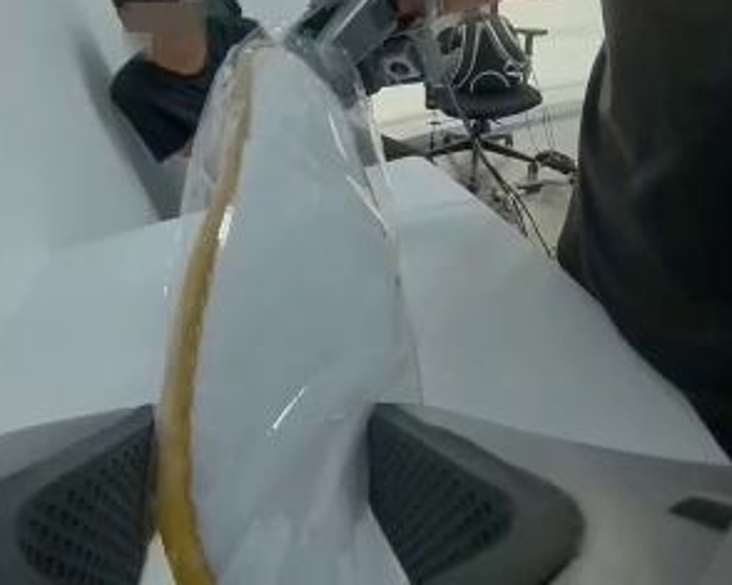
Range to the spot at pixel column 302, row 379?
around 0.104m
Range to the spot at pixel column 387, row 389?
around 0.114m
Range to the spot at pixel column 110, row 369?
around 0.297m
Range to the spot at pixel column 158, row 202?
around 1.128m
